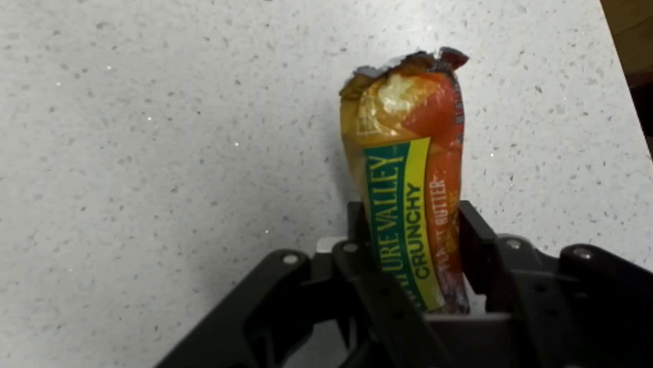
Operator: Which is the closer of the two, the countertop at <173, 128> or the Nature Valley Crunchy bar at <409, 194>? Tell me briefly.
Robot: the Nature Valley Crunchy bar
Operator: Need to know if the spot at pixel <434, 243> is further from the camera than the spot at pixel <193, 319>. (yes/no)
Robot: no
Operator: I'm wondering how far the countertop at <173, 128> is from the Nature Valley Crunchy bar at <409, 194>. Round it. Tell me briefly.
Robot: Best guess: 5 in.
